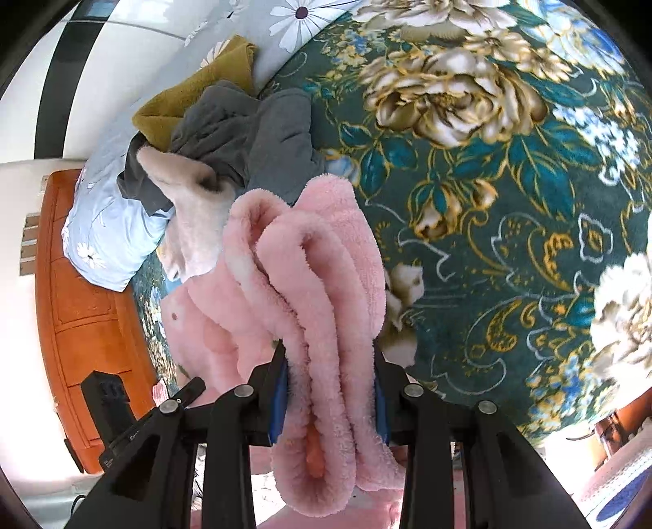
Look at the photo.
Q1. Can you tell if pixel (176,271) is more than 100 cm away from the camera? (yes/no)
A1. no

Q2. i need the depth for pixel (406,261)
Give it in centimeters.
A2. 27.2 cm

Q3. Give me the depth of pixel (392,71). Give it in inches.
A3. 9.6 in

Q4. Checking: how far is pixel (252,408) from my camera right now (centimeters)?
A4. 7.1 cm

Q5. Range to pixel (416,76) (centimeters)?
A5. 22.8 cm

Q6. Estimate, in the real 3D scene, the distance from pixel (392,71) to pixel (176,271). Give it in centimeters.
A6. 61.2 cm

